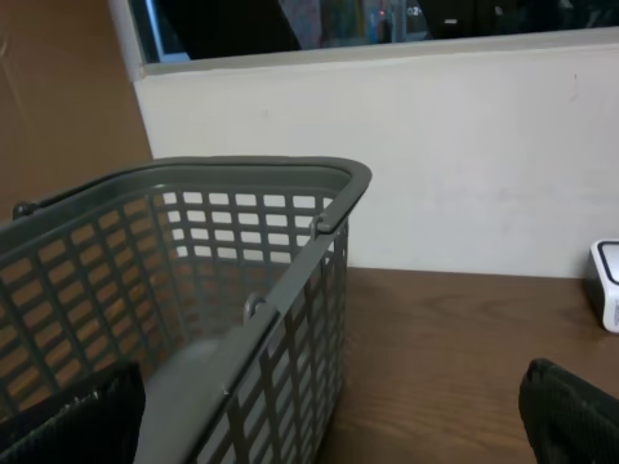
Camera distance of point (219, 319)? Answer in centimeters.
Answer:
54.2 cm.
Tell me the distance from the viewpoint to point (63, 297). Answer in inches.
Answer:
15.9 in.
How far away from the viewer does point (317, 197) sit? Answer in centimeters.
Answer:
43.3 cm.
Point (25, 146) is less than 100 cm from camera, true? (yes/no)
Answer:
Yes.
